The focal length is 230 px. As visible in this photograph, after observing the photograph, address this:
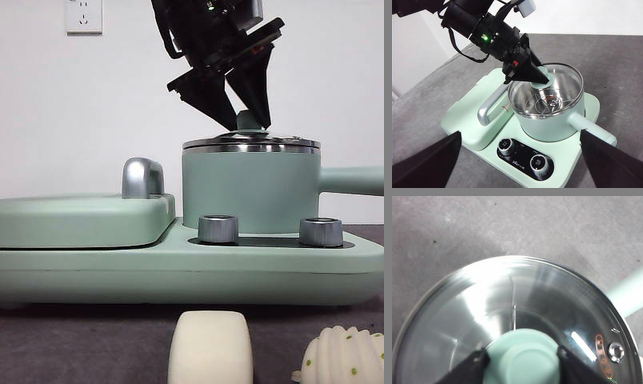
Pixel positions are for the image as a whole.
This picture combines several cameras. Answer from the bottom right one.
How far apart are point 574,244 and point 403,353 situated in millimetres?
270

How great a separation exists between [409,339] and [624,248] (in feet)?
1.038

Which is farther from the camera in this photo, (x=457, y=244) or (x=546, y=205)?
(x=546, y=205)

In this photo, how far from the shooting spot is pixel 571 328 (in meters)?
0.168

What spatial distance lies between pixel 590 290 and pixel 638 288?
2.41 inches

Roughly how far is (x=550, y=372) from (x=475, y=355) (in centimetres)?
3.6

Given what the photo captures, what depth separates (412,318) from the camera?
0.144m

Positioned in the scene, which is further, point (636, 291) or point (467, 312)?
point (636, 291)

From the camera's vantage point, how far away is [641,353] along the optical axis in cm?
30.1

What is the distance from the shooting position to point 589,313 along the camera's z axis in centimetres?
16.4

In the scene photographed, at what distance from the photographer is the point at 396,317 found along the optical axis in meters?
0.283

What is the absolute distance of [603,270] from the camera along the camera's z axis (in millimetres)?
330

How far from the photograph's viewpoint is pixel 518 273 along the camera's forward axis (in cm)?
16.5

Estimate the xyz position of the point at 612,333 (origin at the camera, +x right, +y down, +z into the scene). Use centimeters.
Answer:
(6.6, 3.0, 15.8)

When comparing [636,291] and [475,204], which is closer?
[636,291]

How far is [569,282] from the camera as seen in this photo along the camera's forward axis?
0.546ft

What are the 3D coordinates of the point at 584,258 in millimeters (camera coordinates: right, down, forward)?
(97, -45, 332)

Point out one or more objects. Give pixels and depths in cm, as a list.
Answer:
- lid knob (525,368): 10.3 cm
